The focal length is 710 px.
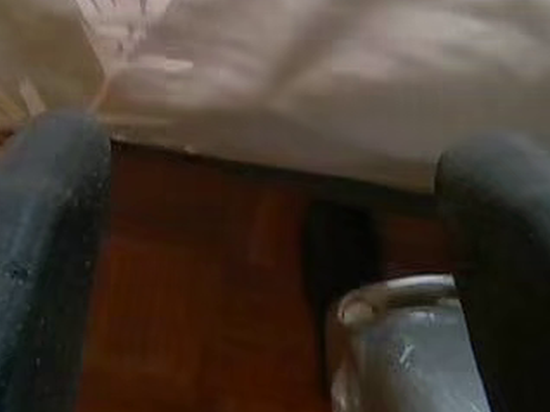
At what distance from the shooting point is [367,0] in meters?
0.251

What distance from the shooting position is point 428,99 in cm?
26.4

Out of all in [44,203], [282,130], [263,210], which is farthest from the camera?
[263,210]

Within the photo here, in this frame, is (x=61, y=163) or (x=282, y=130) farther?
(x=282, y=130)

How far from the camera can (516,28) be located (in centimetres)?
24.8

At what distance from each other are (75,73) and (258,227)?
43.6 centimetres

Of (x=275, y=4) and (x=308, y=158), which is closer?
(x=275, y=4)

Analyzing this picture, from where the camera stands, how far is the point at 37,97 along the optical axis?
0.287 meters

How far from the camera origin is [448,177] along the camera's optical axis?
10.3cm

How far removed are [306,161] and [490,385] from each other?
207mm

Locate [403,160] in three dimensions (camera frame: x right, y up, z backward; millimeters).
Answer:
(53, 19, -292)

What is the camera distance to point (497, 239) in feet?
0.283

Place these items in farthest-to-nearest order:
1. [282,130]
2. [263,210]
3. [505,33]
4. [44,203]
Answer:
[263,210], [282,130], [505,33], [44,203]

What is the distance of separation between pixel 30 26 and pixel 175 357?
501 millimetres

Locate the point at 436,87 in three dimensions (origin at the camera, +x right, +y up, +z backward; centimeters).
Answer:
(6.0, 4.4, -26.1)

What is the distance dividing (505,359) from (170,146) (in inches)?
8.79

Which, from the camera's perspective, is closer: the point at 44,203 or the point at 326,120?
the point at 44,203

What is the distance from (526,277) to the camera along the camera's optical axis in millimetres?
79

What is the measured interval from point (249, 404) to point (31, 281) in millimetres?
682

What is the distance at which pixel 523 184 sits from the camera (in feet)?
0.275

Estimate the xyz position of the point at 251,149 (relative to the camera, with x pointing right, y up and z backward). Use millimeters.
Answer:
(-10, 23, -291)

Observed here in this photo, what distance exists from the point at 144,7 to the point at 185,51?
0.075 feet

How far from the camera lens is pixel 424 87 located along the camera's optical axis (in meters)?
0.261
